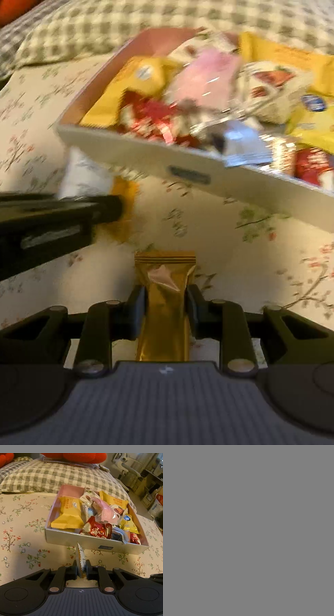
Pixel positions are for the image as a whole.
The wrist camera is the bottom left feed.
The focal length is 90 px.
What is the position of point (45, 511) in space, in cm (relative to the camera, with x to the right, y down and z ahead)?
(-9.5, -6.2, 23.1)

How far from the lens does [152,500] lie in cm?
127.4

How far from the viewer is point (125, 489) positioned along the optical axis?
1.527 m

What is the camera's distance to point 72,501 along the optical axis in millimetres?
215

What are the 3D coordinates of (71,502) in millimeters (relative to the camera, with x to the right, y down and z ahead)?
(-23, -76, 210)

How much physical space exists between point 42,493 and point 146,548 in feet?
1.152

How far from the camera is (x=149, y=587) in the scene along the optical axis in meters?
0.049

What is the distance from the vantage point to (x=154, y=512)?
4.044ft

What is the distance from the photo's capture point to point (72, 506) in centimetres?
20.3

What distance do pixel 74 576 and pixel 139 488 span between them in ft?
7.620

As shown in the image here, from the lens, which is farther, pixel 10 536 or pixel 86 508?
pixel 86 508

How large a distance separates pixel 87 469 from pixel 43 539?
0.361 metres

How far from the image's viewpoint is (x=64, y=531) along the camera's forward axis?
15.6cm

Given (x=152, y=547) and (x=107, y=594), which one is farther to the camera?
(x=152, y=547)

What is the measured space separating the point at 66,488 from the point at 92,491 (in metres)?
0.084

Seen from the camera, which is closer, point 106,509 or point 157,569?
point 106,509

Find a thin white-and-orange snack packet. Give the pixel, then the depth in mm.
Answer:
[81, 558], 111 mm

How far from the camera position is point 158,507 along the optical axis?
3.671 ft
